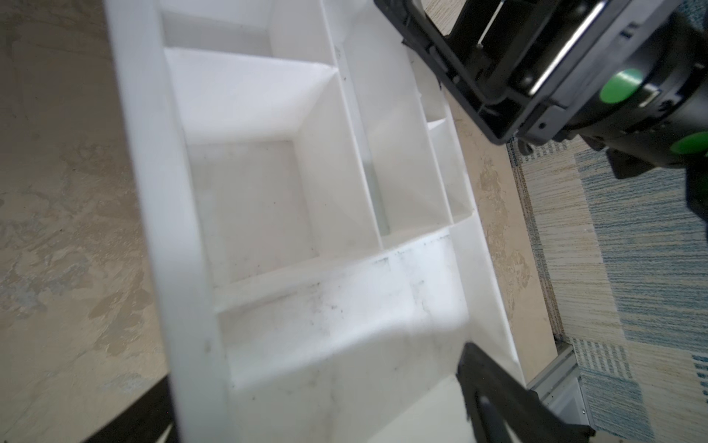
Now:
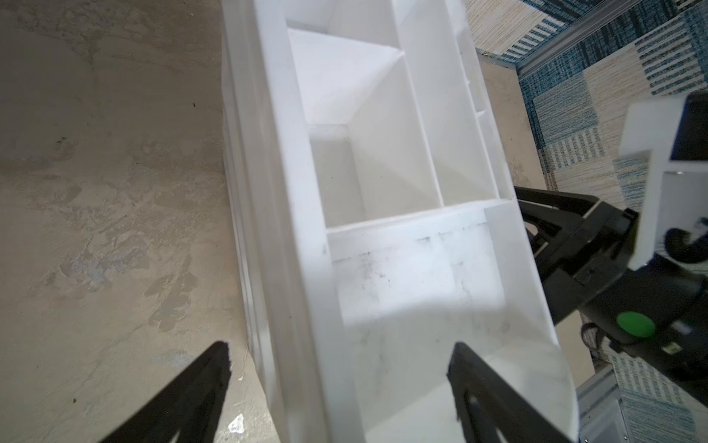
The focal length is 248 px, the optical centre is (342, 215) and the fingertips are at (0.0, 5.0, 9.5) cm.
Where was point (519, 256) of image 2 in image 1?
[481, 270]
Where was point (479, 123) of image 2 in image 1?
[431, 137]
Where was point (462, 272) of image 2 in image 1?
[423, 291]
